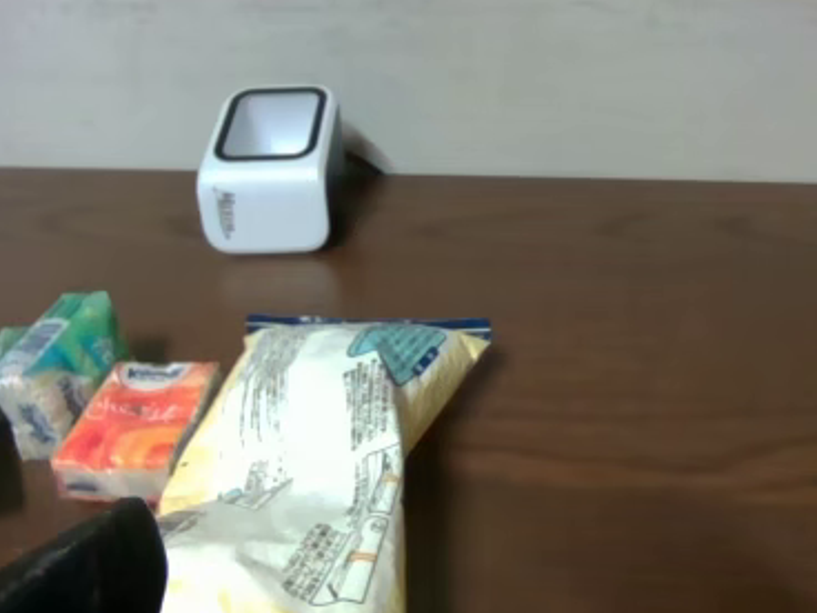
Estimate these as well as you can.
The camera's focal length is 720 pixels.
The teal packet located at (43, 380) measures 0.043m across.
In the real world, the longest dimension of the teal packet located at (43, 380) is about 0.070m.
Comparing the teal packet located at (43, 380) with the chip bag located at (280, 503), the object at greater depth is the teal packet.
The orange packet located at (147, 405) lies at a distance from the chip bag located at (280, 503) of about 0.108m.
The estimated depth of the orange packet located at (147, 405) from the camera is 0.329m.
